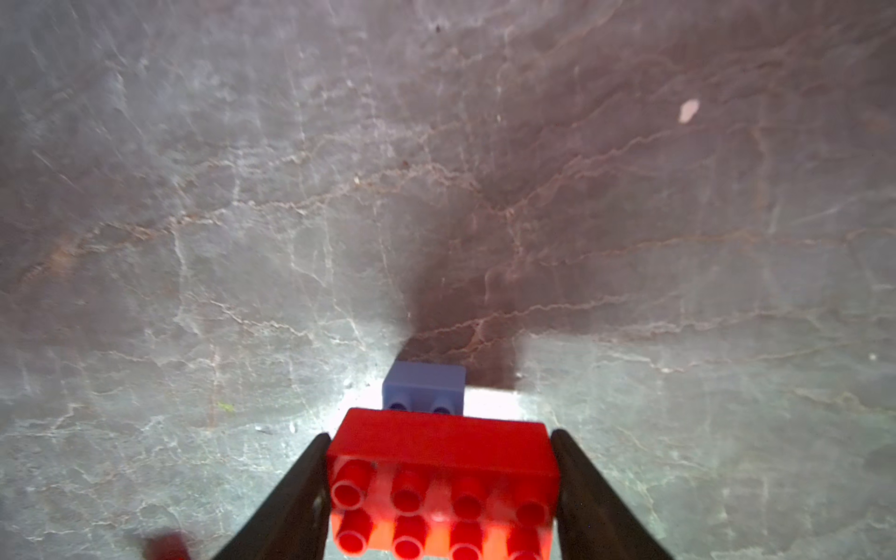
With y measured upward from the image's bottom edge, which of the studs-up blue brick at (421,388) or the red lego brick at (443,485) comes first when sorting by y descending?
The studs-up blue brick.

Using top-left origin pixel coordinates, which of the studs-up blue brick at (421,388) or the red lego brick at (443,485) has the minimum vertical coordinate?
The studs-up blue brick.

